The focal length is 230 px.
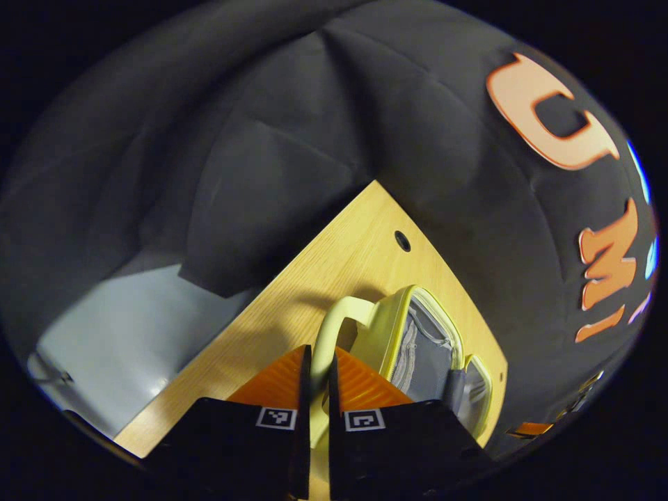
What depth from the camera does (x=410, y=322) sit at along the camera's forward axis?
280mm

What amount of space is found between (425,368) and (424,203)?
417 mm

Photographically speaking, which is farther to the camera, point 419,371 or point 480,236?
point 480,236

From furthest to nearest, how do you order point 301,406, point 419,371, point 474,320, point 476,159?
point 474,320 → point 476,159 → point 419,371 → point 301,406

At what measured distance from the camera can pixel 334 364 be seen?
0.122 m

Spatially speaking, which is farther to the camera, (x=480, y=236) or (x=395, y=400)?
(x=480, y=236)

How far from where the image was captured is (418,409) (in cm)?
6.4

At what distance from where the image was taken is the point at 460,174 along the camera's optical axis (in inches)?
16.18

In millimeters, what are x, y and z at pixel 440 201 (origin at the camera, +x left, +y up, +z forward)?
(-257, 134, 482)

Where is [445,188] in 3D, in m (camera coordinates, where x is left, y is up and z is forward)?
(-0.261, 0.164, 0.453)

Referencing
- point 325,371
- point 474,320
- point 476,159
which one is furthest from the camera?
point 474,320

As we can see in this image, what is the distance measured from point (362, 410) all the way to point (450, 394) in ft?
0.964

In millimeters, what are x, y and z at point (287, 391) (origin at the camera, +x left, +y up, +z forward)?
(22, -78, 86)

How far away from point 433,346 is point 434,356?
0.019 m

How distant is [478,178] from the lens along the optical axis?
1.294 feet

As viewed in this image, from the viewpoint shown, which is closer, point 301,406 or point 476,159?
point 301,406

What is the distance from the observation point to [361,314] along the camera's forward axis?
0.662 feet

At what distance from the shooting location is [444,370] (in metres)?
0.283

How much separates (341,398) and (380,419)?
0.097 ft

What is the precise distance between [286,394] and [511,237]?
59.8 cm

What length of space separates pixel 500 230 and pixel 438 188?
20.4cm

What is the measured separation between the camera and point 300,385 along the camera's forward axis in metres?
0.093

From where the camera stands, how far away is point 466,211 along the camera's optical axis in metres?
0.463
